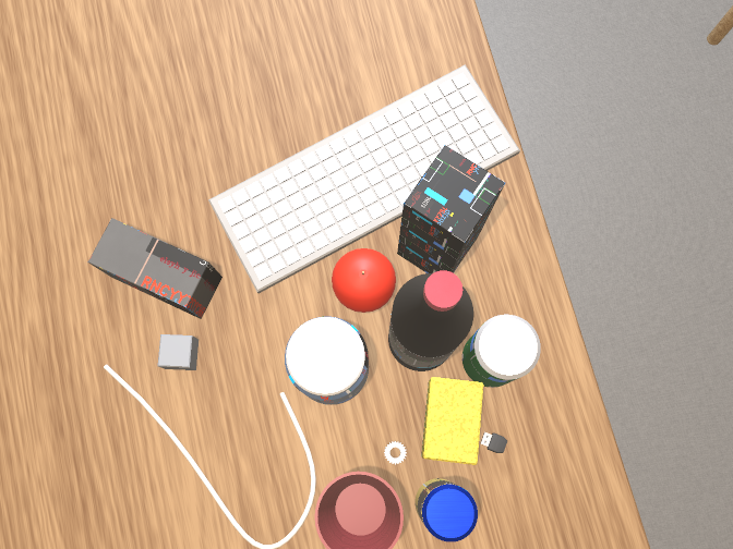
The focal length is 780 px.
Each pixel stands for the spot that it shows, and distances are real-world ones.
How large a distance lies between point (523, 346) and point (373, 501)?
248 millimetres

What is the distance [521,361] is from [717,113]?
3.652 ft

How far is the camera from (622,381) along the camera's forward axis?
5.027 ft

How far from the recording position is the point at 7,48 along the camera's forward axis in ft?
3.276

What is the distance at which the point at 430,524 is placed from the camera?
74.3 cm

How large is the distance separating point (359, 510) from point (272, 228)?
0.339 meters

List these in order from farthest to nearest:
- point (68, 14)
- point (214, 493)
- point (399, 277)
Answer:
point (68, 14), point (399, 277), point (214, 493)

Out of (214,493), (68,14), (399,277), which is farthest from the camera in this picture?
(68,14)

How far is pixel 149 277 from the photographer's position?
85.1 centimetres

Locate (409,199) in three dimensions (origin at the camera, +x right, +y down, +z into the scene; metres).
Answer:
(0.040, -0.070, 0.738)

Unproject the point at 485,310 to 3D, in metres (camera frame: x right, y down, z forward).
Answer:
(0.139, 0.043, 0.921)

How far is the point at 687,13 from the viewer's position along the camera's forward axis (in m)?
1.695

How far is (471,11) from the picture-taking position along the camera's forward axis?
1.003m

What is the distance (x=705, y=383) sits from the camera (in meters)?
1.530

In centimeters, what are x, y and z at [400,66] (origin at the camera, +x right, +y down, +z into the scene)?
(4.3, -26.1, 98.7)

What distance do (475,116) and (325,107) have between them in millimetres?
185

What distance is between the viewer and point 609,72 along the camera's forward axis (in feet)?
5.475

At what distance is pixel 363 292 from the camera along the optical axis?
0.862 m

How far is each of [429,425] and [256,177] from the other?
358mm

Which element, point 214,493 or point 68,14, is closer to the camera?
point 214,493

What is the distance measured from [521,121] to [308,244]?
2.862 feet
